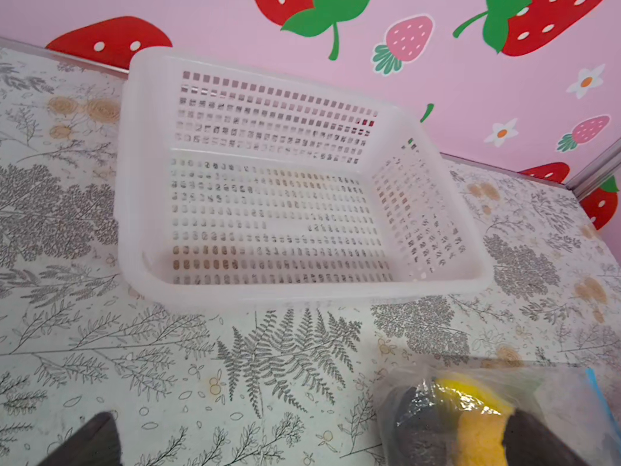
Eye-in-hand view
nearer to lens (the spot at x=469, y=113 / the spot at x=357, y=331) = spot at x=357, y=331
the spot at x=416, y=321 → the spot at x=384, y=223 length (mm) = 125
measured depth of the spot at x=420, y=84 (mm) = 616
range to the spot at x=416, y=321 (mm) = 468
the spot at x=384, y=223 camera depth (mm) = 522
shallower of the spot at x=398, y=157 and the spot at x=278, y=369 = spot at x=278, y=369
